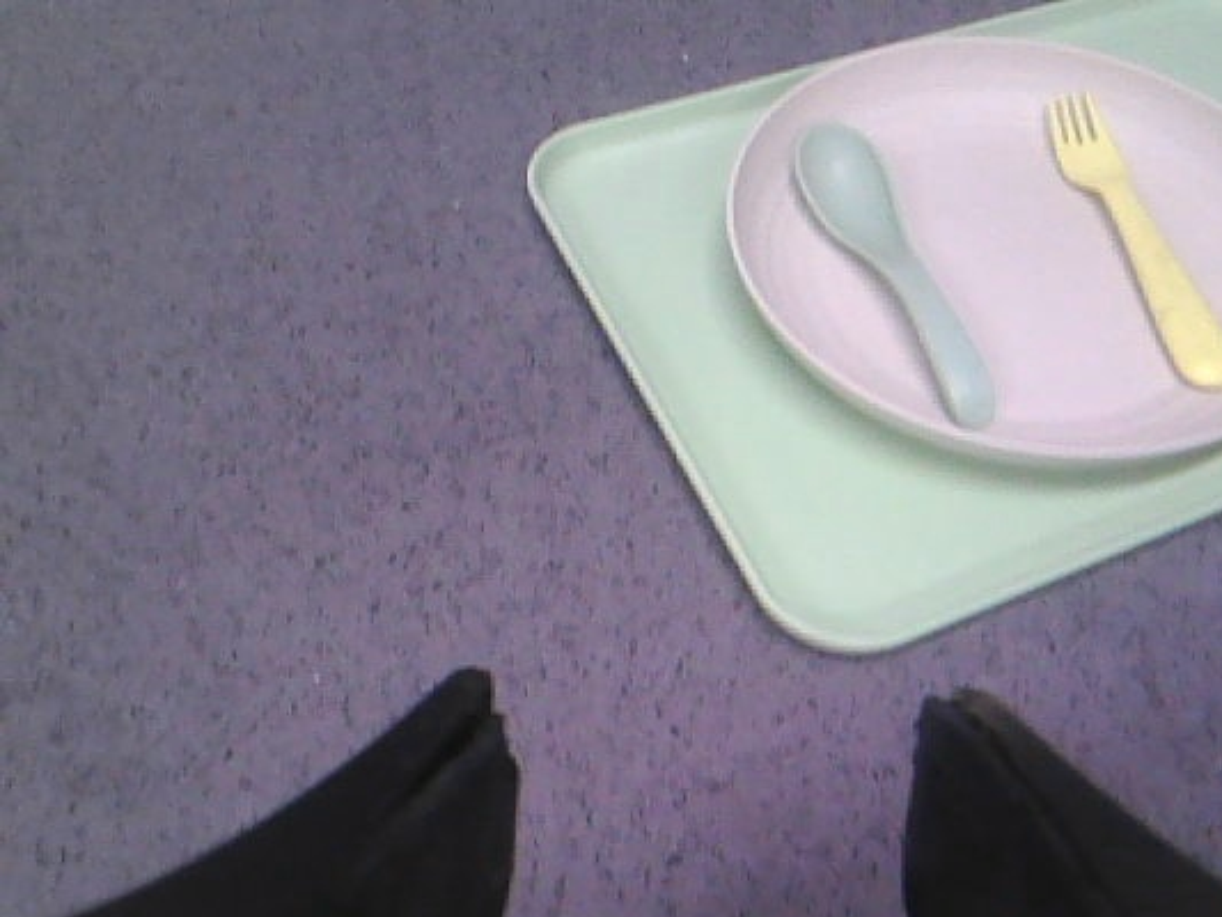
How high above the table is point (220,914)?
Approx. 23.1 cm
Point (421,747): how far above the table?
Approx. 21.4 cm
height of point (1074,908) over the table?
Approx. 22.3 cm
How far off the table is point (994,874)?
Approx. 20.9 cm
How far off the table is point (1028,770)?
Approx. 21.6 cm
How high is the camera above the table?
Approx. 30.7 cm
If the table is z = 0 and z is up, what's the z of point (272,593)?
Approx. 0.0 cm
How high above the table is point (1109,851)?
Approx. 22.4 cm
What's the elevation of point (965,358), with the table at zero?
Approx. 1.7 cm
